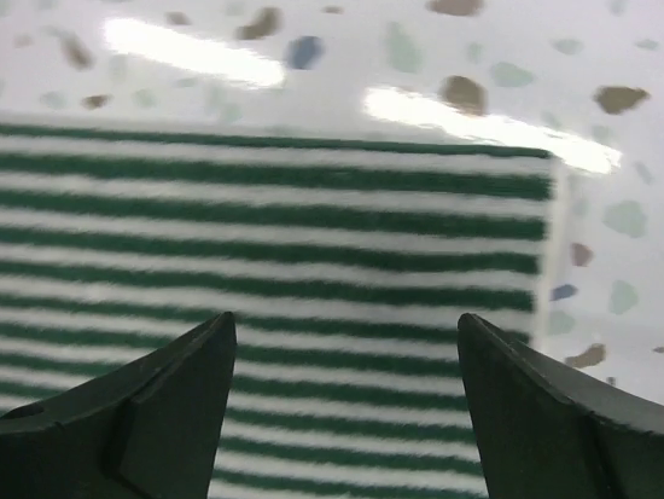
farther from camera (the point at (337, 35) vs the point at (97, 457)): point at (337, 35)
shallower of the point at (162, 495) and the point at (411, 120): point at (162, 495)
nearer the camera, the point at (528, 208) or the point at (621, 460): point at (621, 460)
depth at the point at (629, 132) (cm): 19
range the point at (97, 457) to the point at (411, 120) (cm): 18
